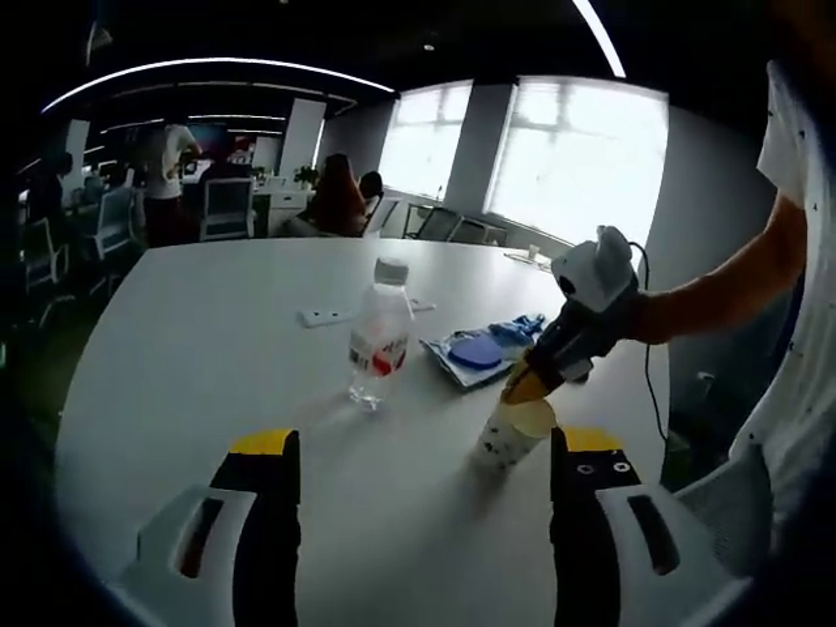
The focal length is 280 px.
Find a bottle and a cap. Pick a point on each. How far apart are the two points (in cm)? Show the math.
Bottle: at (382, 329), depth ≈ 25.9 cm
Cap: at (389, 271), depth ≈ 24.8 cm
Offset in the image plane ≈ 5.5 cm
Depth offset = 25.9 - 24.8 = 1.1 cm
Straight-line distance = √(offset in the image plane² + depth offset²) = √(5.5² + 1.1²) = 5.6 cm
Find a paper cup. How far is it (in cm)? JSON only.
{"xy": [515, 430], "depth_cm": 22.6}
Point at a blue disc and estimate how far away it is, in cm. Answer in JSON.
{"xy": [480, 353], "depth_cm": 46.5}
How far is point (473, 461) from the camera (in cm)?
27.1
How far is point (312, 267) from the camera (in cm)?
68.6
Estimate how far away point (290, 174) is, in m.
4.721
